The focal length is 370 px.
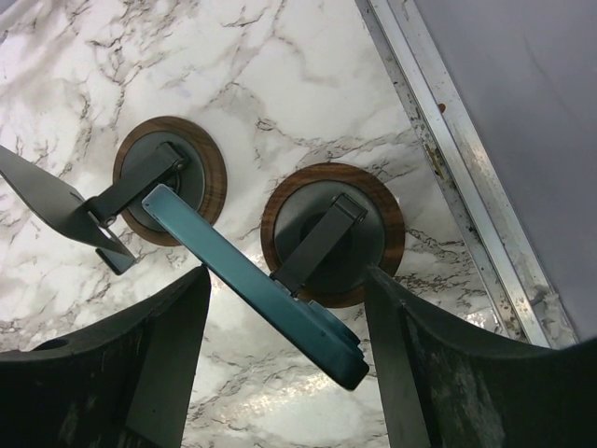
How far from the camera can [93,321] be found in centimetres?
30.2

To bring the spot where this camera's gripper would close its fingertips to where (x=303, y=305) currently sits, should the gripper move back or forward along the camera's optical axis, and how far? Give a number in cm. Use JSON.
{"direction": "back", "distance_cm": 6.6}

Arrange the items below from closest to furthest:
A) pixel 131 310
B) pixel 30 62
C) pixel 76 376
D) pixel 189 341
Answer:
pixel 76 376 → pixel 131 310 → pixel 189 341 → pixel 30 62

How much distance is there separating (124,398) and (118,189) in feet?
0.60

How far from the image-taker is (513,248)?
0.803ft

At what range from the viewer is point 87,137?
288 mm

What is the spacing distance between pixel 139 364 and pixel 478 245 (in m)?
0.21

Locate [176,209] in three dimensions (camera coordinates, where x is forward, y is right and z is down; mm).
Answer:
(86, -29, -4)

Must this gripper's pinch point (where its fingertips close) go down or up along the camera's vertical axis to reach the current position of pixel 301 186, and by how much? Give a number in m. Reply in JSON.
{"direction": "up", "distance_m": 0.045}

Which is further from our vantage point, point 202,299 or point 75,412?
point 202,299

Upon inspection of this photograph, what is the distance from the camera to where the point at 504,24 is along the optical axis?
0.15 metres

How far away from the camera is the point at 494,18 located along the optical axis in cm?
15.6

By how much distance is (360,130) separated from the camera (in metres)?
0.23

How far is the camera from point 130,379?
80 mm

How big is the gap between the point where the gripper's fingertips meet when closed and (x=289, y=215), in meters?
0.09

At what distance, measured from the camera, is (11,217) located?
317 mm

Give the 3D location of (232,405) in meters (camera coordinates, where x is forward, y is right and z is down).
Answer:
(0.274, -0.051, 0.135)

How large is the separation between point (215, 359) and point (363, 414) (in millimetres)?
114

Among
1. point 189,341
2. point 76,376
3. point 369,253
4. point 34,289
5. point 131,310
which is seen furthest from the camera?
point 34,289

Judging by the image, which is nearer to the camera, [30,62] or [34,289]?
[30,62]

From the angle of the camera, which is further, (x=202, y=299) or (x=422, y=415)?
(x=202, y=299)

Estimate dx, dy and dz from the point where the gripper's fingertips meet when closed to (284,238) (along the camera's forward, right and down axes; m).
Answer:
(0.090, -0.004, -0.012)

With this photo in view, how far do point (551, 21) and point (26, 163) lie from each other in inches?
9.57

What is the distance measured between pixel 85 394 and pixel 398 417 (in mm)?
76

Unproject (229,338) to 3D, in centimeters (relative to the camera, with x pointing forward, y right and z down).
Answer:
(26.9, -5.3, 8.3)

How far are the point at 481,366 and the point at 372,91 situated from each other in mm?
203

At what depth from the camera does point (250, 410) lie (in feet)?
0.89
